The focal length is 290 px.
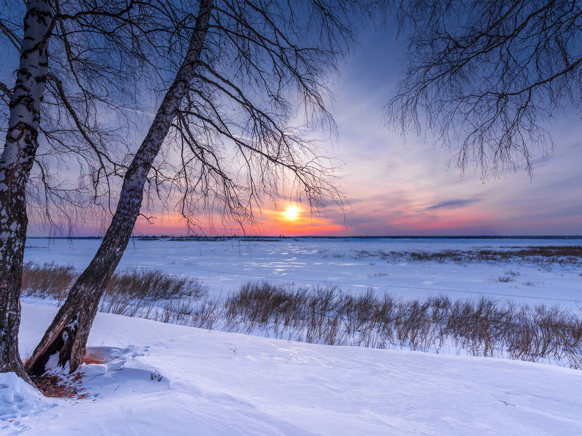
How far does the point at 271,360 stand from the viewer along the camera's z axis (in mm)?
3102

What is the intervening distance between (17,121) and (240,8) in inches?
91.2

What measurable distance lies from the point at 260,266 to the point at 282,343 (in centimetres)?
1610

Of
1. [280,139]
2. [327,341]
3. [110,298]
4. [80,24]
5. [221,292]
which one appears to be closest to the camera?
[80,24]

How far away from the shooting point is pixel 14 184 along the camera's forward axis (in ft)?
6.53

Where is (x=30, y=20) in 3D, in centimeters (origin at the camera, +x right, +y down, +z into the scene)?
(-193, -146, 211)

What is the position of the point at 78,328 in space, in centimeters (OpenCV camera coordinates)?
(-188, 98, 254)

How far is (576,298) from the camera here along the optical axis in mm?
10107

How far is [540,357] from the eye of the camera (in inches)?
186

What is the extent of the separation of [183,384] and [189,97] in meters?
3.01

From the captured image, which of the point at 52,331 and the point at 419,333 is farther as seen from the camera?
the point at 419,333

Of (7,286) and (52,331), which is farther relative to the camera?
(52,331)

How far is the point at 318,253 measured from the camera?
35.2 metres

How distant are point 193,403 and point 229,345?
172 centimetres

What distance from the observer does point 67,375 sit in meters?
2.38

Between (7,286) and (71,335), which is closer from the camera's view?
(7,286)

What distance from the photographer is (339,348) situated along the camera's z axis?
371cm

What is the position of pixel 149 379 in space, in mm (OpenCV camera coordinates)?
(-1112, 1268, 2268)

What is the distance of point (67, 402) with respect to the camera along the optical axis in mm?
1922

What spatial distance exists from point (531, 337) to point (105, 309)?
8.77 meters

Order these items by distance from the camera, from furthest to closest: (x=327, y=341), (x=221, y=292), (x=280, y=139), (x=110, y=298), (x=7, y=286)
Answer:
(x=221, y=292)
(x=110, y=298)
(x=327, y=341)
(x=280, y=139)
(x=7, y=286)

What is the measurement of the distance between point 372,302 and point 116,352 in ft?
23.2

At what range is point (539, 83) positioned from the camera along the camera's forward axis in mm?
2817
